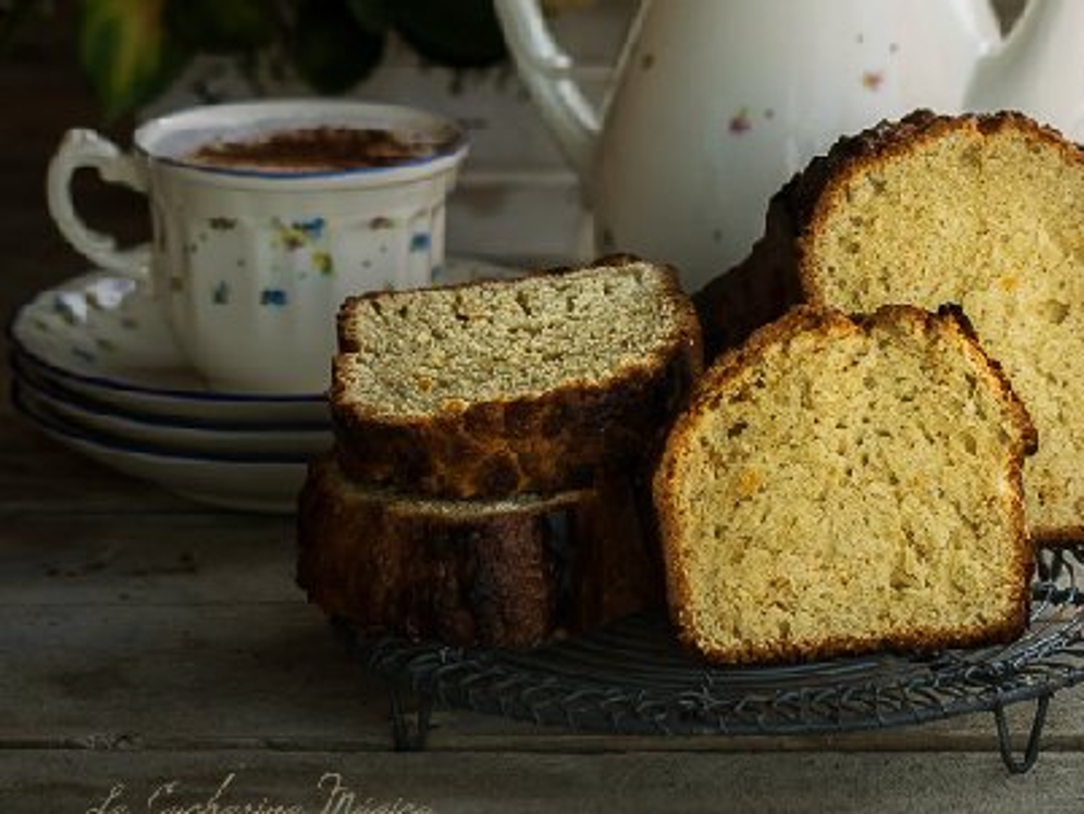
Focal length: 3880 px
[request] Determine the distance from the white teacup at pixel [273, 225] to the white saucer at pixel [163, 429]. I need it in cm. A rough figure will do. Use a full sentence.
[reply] The direct distance between the white teacup at pixel [273, 225] and the white saucer at pixel [163, 429] works out to 7 centimeters.
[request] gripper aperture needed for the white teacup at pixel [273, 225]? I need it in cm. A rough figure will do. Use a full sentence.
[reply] Width-wise, the white teacup at pixel [273, 225] comes in at 8 centimeters.
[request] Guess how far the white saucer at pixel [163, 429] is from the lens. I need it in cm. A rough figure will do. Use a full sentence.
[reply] The white saucer at pixel [163, 429] has a depth from the camera of 106 centimeters.
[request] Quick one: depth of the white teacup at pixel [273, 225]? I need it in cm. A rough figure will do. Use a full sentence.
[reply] The camera is separated from the white teacup at pixel [273, 225] by 108 centimeters.
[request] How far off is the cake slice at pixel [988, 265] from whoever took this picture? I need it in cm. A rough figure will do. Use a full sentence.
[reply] Seen from the camera, the cake slice at pixel [988, 265] lies at a depth of 101 centimeters.
